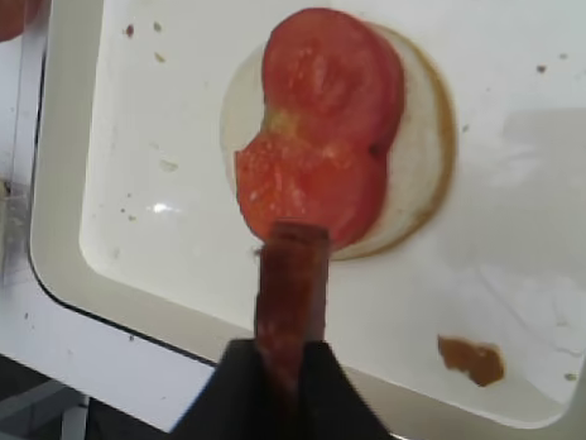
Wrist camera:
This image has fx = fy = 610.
Which one is farther, camera-wise: the surface at (x=203, y=359) or the surface at (x=563, y=277)?
the surface at (x=203, y=359)
Distance between the surface at (x=203, y=359) and the surface at (x=169, y=202) please
(Unit: centimetres) A rough figure will do.
7 cm
Of the two, the surface at (x=169, y=202) and the surface at (x=552, y=90), which is closest to the camera?
the surface at (x=552, y=90)
The surface at (x=457, y=43) is it farther from camera than the surface at (x=351, y=415)? Reply YES or NO.
YES
Tell me how far into the scene the surface at (x=384, y=336) sits, measured from the camera. (Unit: centimetres) A rough figure will do.
25 cm
